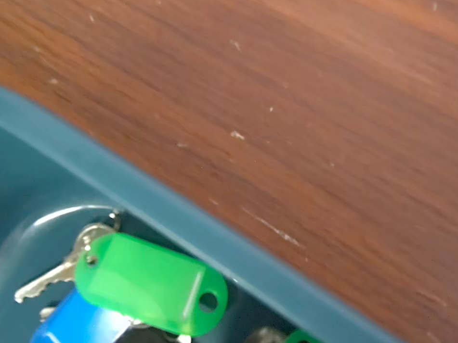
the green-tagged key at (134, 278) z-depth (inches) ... 4.3
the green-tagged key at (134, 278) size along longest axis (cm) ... 5.2
